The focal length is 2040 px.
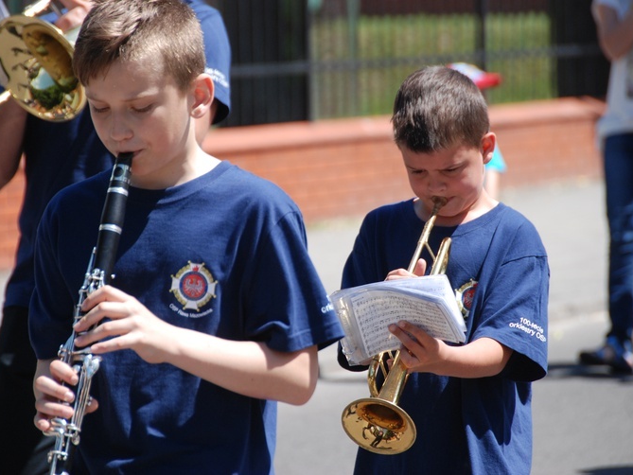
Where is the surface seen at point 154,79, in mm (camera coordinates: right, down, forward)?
(-326, -319, 4113)

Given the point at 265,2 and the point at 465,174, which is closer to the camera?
the point at 465,174

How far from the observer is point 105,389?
4316 millimetres

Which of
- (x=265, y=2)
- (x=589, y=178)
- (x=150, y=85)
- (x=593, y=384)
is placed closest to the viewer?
(x=150, y=85)

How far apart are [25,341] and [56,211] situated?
160 centimetres

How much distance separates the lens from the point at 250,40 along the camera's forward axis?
1839 cm

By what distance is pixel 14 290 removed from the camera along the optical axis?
6.16 meters

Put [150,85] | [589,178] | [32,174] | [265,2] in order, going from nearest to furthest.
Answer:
[150,85] → [32,174] → [265,2] → [589,178]

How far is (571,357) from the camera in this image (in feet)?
39.6

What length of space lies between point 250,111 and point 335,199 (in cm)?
124

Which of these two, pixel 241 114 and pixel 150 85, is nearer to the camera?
pixel 150 85

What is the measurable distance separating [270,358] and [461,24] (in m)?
18.2

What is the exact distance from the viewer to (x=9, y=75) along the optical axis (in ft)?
19.9

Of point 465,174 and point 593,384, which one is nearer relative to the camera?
point 465,174

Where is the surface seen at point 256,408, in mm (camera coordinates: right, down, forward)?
(-130, 374, 4469)

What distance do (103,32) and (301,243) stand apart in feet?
2.01

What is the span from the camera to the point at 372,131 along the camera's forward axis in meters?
19.7

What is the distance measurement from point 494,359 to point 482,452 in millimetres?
261

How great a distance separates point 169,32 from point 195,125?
678mm

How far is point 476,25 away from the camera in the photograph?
22.4m

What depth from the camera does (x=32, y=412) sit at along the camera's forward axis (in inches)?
235

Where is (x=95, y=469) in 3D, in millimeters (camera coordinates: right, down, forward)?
(-469, 493, 4328)

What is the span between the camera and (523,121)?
72.3ft
